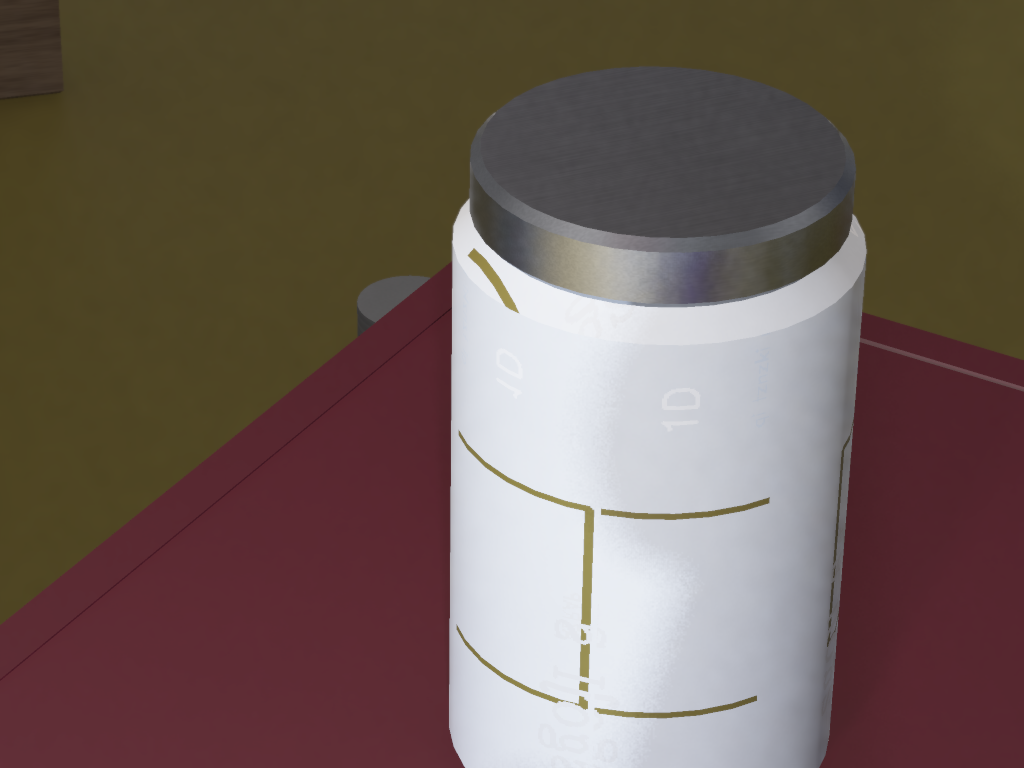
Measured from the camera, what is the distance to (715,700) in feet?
2.343

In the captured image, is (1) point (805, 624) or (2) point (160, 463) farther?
(2) point (160, 463)

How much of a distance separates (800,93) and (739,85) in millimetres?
2841

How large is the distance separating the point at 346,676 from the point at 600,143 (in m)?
0.154

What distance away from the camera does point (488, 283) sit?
684 millimetres

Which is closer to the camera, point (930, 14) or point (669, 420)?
point (669, 420)

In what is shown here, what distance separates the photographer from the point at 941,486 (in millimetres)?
855

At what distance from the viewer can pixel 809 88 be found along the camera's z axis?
3.547 meters

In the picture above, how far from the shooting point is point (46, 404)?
3023 mm

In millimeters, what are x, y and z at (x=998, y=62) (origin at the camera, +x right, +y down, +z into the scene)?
(490, -324, 3602)

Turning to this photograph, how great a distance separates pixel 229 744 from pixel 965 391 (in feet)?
0.747

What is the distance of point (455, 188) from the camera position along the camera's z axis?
3.359 m

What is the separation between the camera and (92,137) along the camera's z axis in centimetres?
343.5

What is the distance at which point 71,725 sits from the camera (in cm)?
77.0

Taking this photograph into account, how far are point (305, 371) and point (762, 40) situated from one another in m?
0.785

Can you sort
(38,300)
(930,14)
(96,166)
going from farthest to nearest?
1. (930,14)
2. (96,166)
3. (38,300)

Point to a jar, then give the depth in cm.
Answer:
(651,425), 67.8 cm

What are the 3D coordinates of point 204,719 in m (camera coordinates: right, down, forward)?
(-0.066, 0.072, 0.773)
